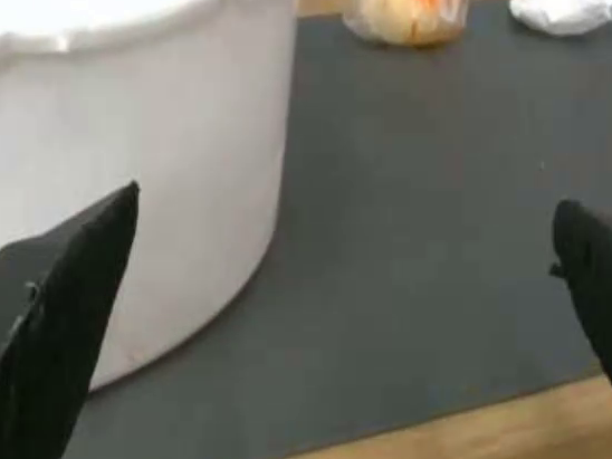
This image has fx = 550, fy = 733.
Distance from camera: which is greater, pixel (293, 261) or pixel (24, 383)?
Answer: pixel (293, 261)
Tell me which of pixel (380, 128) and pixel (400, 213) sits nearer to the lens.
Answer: pixel (400, 213)
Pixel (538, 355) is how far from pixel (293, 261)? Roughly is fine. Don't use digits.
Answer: ninety-five millimetres
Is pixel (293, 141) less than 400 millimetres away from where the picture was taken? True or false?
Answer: true
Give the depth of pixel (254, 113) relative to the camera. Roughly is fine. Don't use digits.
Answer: one hundred seventy-four millimetres
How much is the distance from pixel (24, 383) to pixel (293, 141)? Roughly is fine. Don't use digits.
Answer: two hundred thirty-four millimetres
